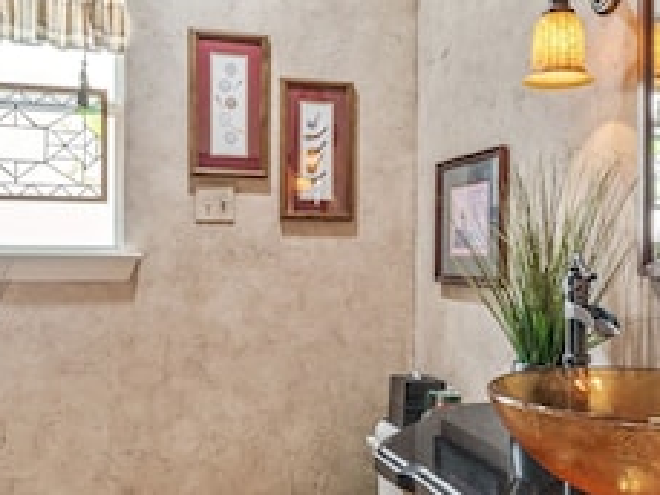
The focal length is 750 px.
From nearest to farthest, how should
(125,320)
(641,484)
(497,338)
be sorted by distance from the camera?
(641,484), (497,338), (125,320)

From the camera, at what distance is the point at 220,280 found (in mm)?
2446

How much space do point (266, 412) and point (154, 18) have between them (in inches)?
51.4

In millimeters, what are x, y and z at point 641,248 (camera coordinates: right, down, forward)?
(603, 5, 1395)

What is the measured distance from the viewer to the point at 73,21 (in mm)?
2311

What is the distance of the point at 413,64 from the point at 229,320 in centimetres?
109

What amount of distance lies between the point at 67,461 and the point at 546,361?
155cm

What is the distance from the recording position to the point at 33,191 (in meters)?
2.34

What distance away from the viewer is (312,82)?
253 cm

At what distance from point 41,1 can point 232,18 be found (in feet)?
1.83

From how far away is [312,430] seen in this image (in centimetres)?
248

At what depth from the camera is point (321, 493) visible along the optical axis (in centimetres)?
247

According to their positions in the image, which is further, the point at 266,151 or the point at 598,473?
the point at 266,151

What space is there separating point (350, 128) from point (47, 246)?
103 cm

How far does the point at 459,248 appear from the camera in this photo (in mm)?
2234

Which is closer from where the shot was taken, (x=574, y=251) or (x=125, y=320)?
(x=574, y=251)

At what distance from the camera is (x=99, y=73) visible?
2.40m

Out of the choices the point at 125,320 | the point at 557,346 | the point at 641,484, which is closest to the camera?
the point at 641,484

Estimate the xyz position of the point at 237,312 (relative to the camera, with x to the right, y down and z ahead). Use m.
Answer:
(-0.29, 0.22, 2.46)

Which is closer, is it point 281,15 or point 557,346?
point 557,346

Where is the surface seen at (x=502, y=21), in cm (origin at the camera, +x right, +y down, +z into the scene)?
(48, -61, 203)

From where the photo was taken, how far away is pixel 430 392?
220cm

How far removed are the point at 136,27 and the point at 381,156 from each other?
2.89 ft
